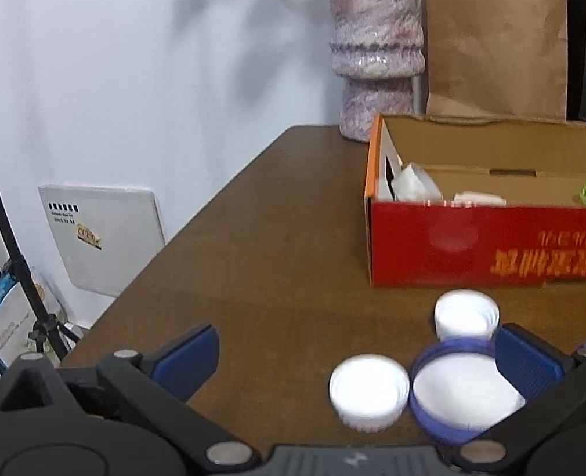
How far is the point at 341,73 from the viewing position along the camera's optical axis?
549 millimetres

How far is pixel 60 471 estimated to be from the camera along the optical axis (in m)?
0.052

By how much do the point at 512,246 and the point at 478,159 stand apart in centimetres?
23.0

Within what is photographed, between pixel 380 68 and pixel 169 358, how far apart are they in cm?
49.9

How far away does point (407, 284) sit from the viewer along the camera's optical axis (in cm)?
30.5

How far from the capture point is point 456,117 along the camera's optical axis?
1.472ft

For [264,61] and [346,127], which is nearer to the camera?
[346,127]

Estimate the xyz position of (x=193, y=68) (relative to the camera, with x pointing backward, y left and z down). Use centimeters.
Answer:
(-74.8, 19.2, -30.9)

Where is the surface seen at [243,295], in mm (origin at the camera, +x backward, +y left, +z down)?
(-320, 37, 43)

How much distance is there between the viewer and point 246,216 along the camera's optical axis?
1.416 ft

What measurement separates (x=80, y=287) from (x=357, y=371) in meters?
1.194

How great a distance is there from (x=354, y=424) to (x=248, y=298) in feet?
0.452

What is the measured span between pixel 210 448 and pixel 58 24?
103.0 centimetres

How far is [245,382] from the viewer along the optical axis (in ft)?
0.810

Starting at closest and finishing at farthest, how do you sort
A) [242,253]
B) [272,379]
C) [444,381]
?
[444,381], [272,379], [242,253]

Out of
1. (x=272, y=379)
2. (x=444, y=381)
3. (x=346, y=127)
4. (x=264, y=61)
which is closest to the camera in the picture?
(x=444, y=381)

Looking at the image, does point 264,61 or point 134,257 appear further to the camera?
point 134,257

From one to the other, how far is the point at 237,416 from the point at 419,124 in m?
0.369

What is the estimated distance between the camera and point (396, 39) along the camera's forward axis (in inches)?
19.74

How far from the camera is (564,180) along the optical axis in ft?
1.432

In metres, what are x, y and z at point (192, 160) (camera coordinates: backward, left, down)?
(-0.849, 0.205, -0.152)

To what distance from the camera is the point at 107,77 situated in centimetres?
81.7

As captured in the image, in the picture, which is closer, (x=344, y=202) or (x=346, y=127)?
(x=344, y=202)
